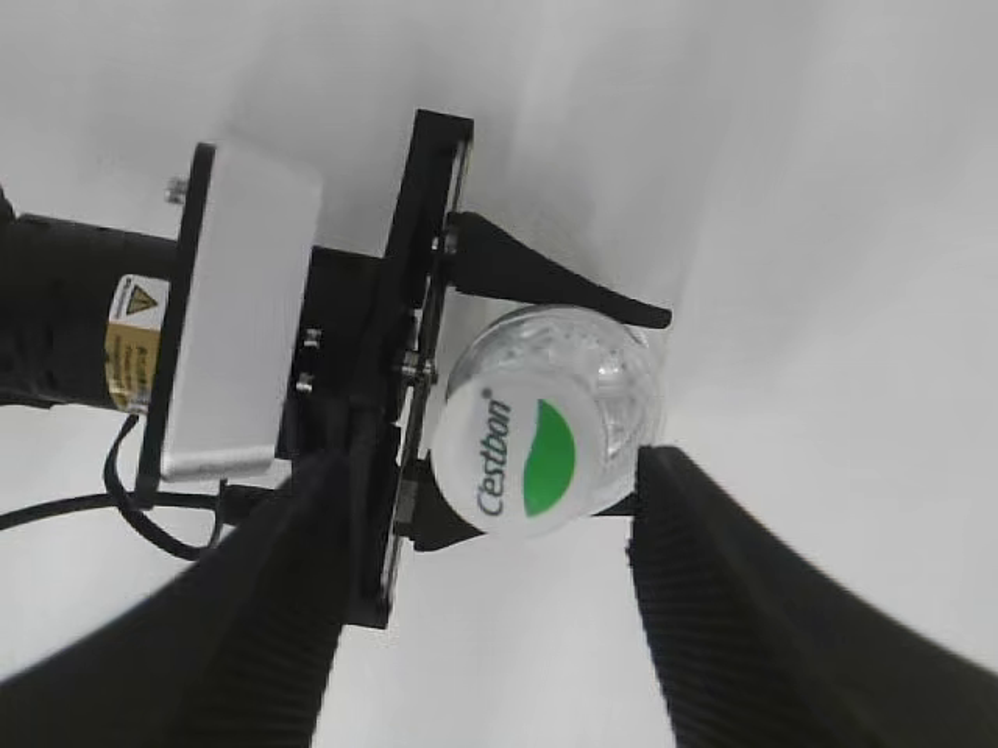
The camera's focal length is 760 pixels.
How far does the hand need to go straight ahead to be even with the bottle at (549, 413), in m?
0.014m in the pointing direction.
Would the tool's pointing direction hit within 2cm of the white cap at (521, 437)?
Yep.
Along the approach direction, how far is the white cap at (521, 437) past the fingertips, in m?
0.013m forward.
